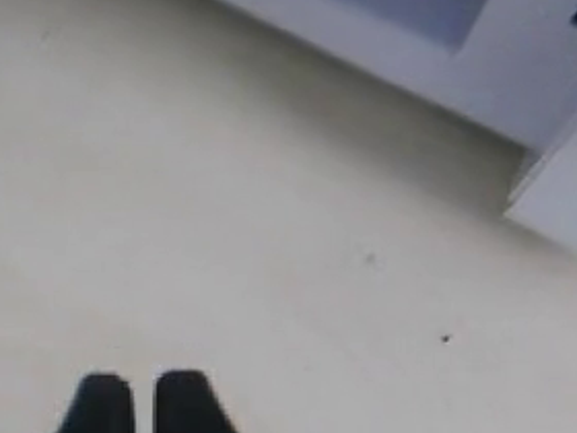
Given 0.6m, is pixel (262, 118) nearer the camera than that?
Yes
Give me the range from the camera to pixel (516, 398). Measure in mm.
Maybe 383mm.
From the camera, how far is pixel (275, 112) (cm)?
About 42.1cm.
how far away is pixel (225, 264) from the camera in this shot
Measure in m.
Roughly 0.387m from the viewpoint.
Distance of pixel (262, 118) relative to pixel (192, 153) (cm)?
Roughly 3.4cm in a straight line.
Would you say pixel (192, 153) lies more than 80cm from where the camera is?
No
